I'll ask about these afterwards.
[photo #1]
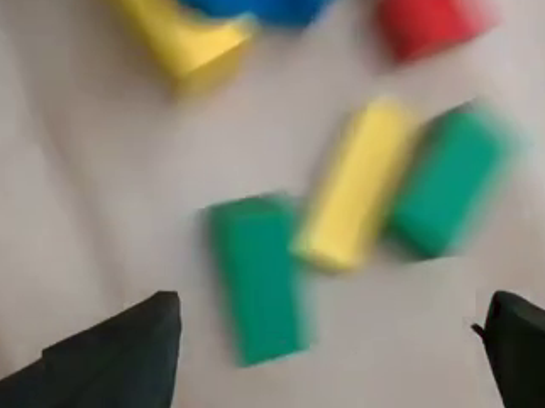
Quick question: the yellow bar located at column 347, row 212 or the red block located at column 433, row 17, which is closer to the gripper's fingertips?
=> yellow bar
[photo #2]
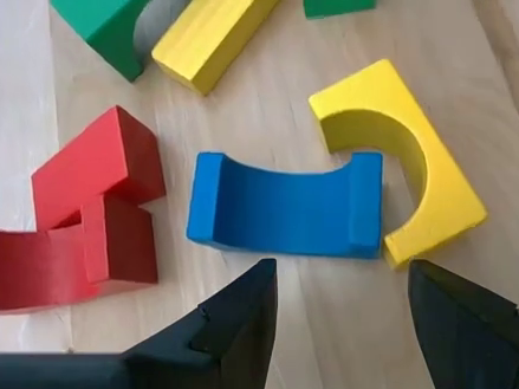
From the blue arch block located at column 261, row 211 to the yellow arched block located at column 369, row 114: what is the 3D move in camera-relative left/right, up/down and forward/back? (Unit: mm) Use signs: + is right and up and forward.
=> 36, 31, -11
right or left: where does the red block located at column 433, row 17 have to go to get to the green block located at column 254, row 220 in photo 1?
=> left
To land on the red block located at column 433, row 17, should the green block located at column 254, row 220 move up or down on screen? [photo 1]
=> up
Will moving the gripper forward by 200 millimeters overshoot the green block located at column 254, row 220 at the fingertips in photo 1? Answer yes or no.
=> yes
